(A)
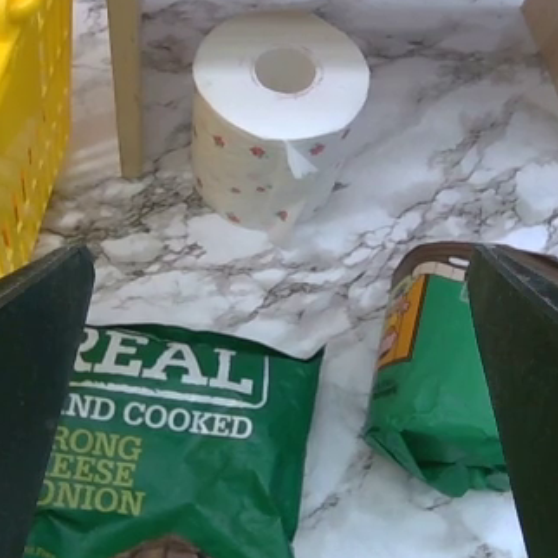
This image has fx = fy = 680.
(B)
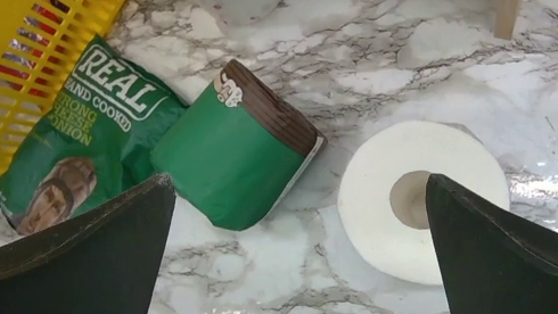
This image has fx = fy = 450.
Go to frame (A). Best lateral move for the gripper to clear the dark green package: left.
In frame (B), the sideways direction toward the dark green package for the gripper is left.
